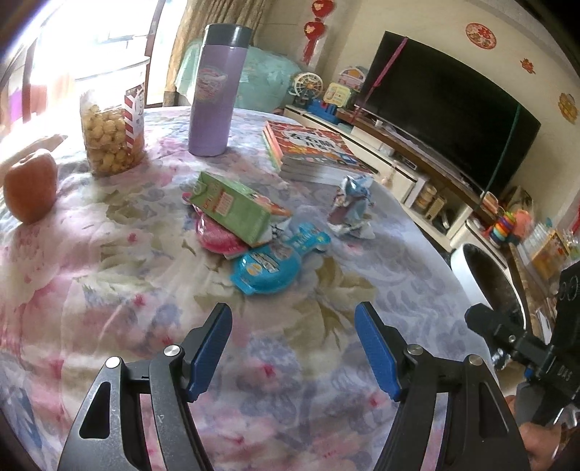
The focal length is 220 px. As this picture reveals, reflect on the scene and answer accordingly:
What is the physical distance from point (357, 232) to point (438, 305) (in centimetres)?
13.1

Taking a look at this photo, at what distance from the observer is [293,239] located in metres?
0.21

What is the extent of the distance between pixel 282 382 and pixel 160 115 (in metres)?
0.55

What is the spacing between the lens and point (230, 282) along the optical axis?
0.556 ft

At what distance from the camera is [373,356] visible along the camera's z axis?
0.09 meters

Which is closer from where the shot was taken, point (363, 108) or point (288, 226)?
point (288, 226)

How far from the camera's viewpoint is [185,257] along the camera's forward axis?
0.563 ft

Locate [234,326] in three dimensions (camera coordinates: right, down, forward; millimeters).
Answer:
(-41, 54, 146)

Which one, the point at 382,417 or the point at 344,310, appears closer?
the point at 382,417

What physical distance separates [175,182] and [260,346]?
0.21m

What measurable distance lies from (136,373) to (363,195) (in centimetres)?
25.1

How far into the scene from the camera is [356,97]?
130.1 centimetres

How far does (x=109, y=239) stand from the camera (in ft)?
0.51

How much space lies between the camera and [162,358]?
0.07 metres

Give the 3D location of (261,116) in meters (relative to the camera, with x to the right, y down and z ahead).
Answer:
(-0.079, -0.332, 0.489)

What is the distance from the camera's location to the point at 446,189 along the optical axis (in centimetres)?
119.5

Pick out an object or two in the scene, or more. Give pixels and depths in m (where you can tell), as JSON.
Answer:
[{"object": "books", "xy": [312, 152], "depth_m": 0.327}, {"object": "purple flask", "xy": [218, 91], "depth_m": 0.214}, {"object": "apple", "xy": [30, 186]}, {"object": "blue blister pack", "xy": [277, 260], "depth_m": 0.182}, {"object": "pink wrapper", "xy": [213, 237], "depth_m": 0.179}, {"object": "crumpled wrapper", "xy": [351, 207], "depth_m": 0.242}]

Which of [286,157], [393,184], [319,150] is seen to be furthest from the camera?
[393,184]
